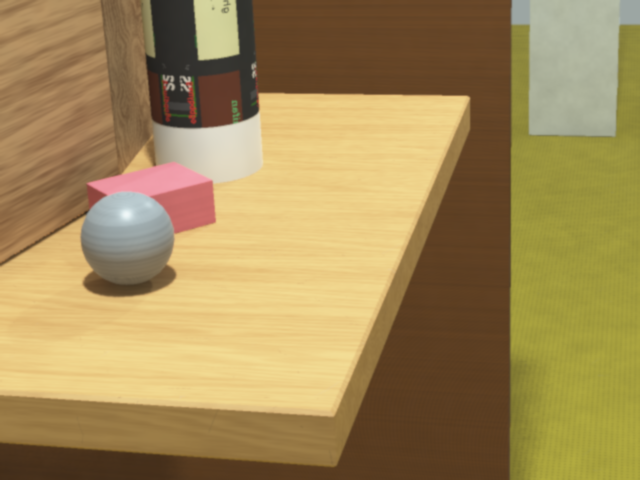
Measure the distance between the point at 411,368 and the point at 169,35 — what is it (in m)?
0.69

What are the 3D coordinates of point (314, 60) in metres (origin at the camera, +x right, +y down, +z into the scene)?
(-0.006, -0.183, 1.403)

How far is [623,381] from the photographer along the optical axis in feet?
8.42

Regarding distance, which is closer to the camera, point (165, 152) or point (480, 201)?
point (165, 152)

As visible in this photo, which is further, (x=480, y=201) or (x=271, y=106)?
(x=480, y=201)

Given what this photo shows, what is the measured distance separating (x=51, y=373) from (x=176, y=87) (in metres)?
0.29

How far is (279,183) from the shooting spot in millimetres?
938

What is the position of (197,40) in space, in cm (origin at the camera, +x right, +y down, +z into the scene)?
(-8.1, -13.2, 90.8)

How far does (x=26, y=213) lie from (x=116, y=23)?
0.19 metres

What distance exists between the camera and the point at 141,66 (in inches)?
40.46

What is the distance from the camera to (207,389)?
2.165 feet

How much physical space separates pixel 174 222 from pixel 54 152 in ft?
0.28

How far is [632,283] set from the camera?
2984mm

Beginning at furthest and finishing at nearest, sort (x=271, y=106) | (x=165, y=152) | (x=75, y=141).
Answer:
1. (x=271, y=106)
2. (x=165, y=152)
3. (x=75, y=141)

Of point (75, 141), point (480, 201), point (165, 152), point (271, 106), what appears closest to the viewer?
point (75, 141)

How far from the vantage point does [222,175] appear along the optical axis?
0.94 metres

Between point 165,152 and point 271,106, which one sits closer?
point 165,152

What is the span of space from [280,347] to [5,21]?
0.863 ft

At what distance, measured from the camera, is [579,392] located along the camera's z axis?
2.53 m

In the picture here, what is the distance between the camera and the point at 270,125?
106.9 centimetres

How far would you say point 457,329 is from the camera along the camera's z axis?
1.48 m

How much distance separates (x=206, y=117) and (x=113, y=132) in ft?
0.21

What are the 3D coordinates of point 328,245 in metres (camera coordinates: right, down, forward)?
(0.005, 0.003, 0.827)
